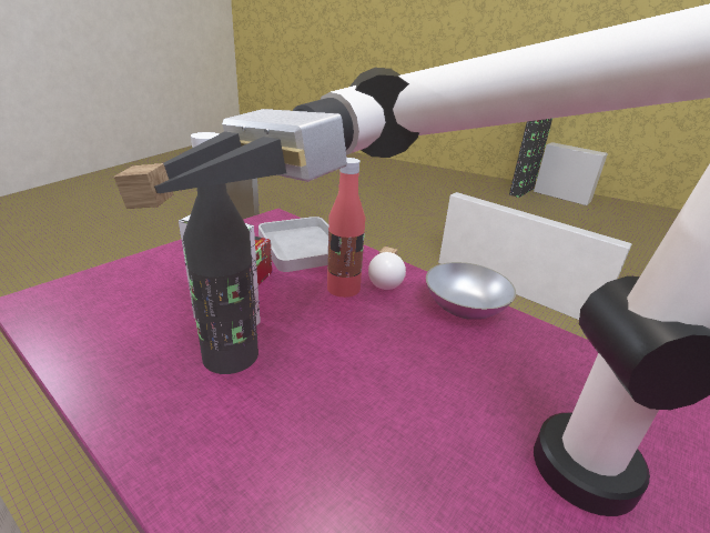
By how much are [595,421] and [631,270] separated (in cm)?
238.4

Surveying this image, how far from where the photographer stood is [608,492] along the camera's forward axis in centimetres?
40.8

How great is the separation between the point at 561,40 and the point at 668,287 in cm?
21.2

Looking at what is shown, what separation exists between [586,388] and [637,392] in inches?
2.78

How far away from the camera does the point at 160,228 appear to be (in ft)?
8.291

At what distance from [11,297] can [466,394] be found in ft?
2.366

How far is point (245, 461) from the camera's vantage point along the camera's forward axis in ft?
1.491

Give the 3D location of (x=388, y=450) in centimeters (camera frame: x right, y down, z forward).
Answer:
(3.8, 20.5, 47.6)

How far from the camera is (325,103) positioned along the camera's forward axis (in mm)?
394

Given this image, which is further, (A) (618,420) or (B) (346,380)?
(B) (346,380)

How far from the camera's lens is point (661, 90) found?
30.8 cm

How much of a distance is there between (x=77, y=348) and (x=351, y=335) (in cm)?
38.4

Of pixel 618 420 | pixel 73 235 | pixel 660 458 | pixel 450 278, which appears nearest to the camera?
pixel 618 420

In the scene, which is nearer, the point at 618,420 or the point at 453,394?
the point at 618,420

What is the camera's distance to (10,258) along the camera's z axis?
6.997 feet

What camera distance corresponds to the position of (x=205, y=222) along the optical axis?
1.543 ft

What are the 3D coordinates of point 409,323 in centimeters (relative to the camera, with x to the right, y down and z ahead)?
(8.8, 9.2, 68.4)

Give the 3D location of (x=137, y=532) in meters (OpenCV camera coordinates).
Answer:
(-0.531, 0.647, 1.038)

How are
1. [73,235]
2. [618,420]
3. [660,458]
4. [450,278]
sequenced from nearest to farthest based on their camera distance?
1. [618,420]
2. [660,458]
3. [450,278]
4. [73,235]

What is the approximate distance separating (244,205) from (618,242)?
1.676 metres

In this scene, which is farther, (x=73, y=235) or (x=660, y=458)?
(x=73, y=235)

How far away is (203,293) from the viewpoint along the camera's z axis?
0.504 metres

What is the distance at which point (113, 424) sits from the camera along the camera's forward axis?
0.486 metres
